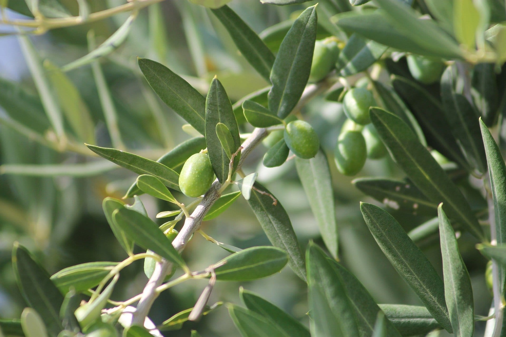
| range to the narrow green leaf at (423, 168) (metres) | 0.255 |
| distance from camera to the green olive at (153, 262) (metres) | 0.228 |
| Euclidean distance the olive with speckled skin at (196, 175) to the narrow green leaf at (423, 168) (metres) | 0.098 |
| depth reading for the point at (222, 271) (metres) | 0.208 |
